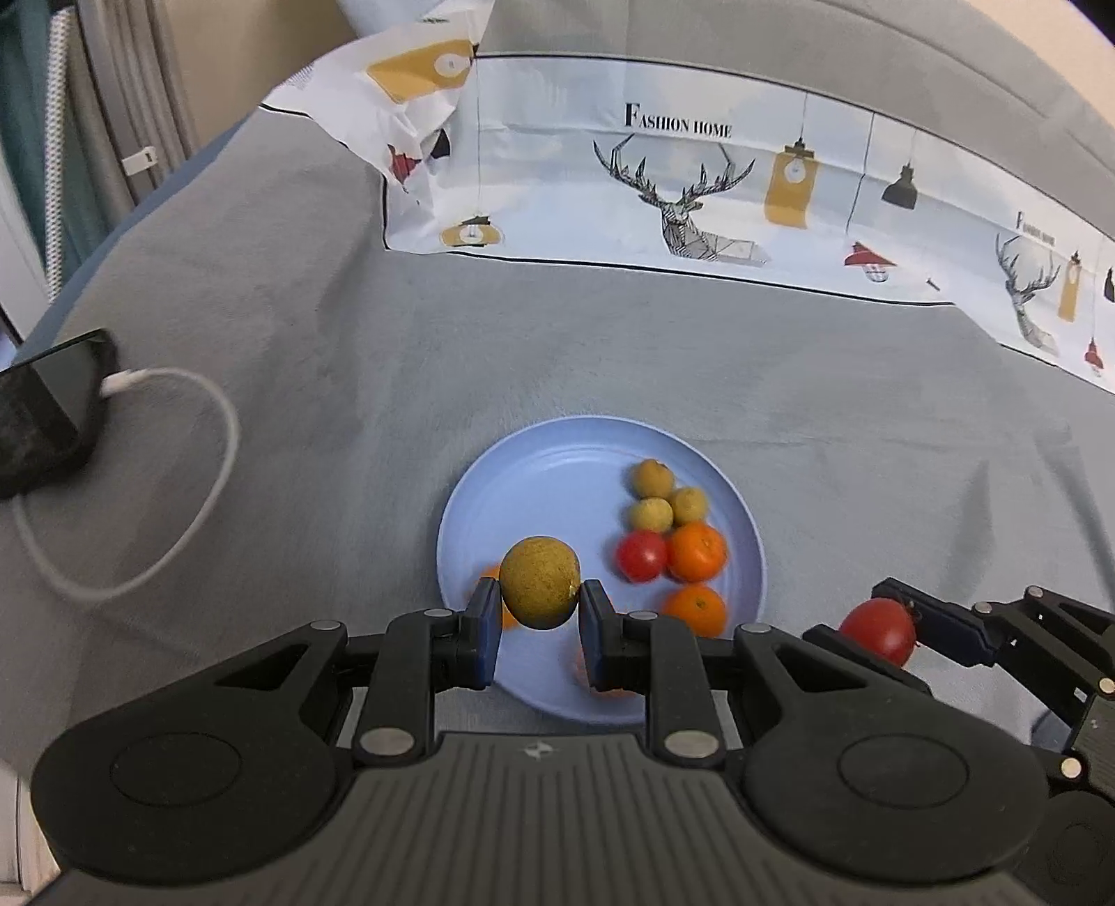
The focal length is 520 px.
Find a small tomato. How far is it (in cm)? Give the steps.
Position in the image: (642, 555)
Edges: (614, 556), (667, 556)
Size in pixels = 667 − 614 = 53 px
Actual size ≈ 3.1 cm
Distance from the camera = focal length × actual size ÷ size in pixels = 520 × 3.1 ÷ 53 = 30.4 cm
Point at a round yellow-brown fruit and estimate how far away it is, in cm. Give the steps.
Position in the image: (540, 582)
Edges: (540, 536), (540, 630)
Size in pixels = 630 − 536 = 94 px
Actual size ≈ 2.6 cm
Distance from the camera = focal length × actual size ÷ size in pixels = 520 × 2.6 ÷ 94 = 14.4 cm
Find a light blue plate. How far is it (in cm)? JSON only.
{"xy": [557, 480], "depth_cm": 33.0}
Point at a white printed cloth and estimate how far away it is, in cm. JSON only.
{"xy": [697, 195], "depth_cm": 53.8}
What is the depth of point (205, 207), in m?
0.24
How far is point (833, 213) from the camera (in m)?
0.53
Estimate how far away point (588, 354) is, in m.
0.41
